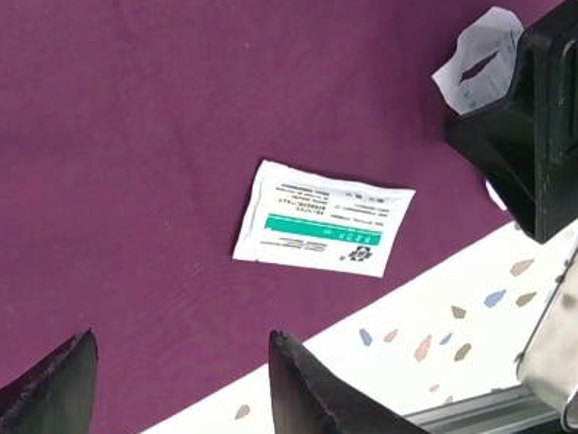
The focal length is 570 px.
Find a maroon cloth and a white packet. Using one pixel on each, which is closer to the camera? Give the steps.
Maroon cloth: pixel (16, 97), depth ≈ 20.0 cm
White packet: pixel (311, 221), depth ≈ 27.0 cm
Depths: 20.0 < 27.0
Answer: maroon cloth
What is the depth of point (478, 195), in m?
0.316
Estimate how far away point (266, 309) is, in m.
0.285
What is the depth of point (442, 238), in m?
0.318
